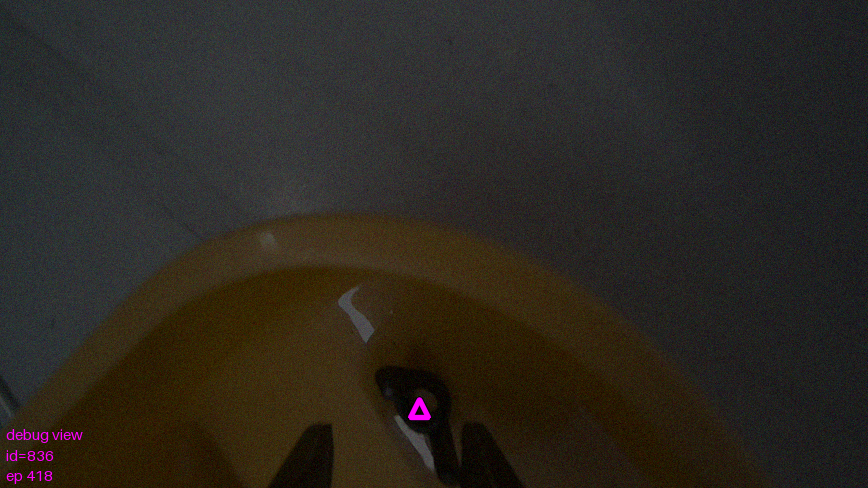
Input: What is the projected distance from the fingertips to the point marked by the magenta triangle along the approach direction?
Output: 1.3 cm.
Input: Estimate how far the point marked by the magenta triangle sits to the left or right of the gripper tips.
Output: 0.5 cm right.
